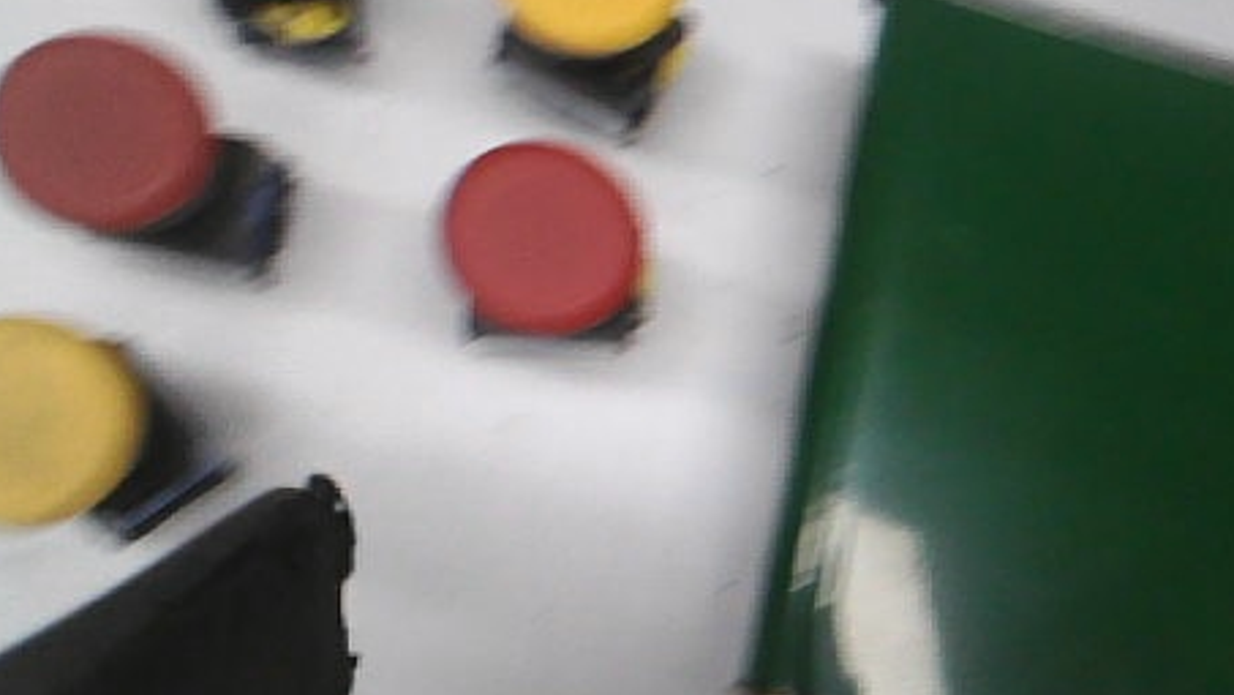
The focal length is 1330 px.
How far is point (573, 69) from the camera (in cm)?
29.1
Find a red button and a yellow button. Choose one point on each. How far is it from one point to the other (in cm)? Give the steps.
Red button: pixel (102, 137), depth ≈ 23.9 cm
Yellow button: pixel (42, 404), depth ≈ 22.9 cm
Gap in the image plane ≈ 4.7 cm
Depth gap = 23.9 - 22.9 = 1.0 cm
Distance = sqrt(gap in the image plane^2 + depth gap^2) = sqrt(4.7^2 + 1.0^2) = 4.8 cm
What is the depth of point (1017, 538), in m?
0.26
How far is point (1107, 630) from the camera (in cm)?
25.8
